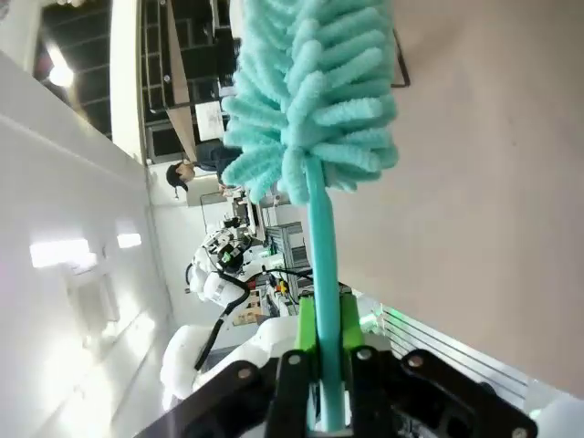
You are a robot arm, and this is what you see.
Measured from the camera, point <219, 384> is 9.3 centimetres away.
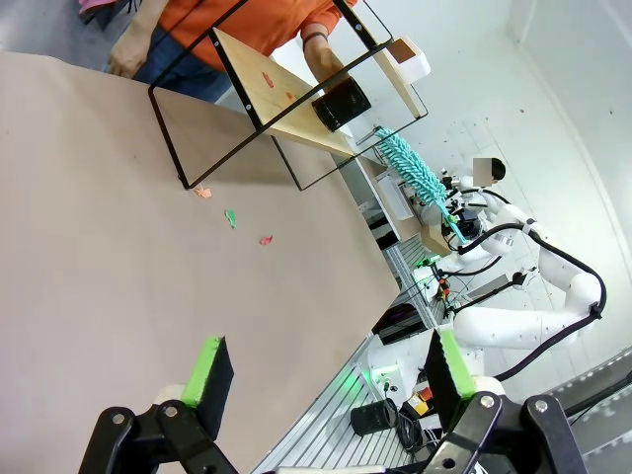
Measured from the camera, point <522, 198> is 322.4 centimetres away.
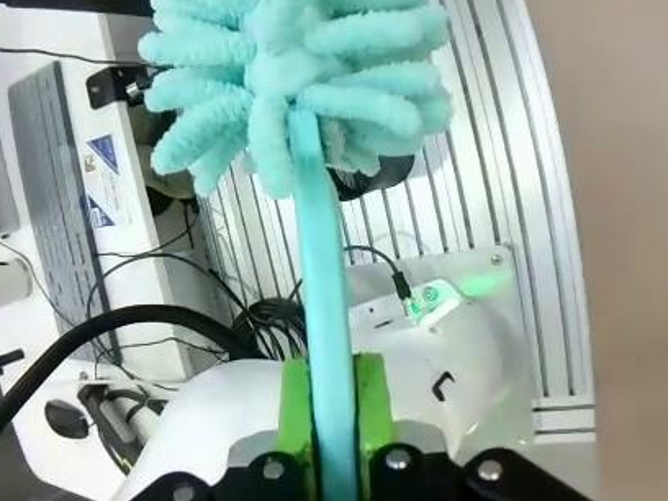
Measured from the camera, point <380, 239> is 63.9 centimetres away.
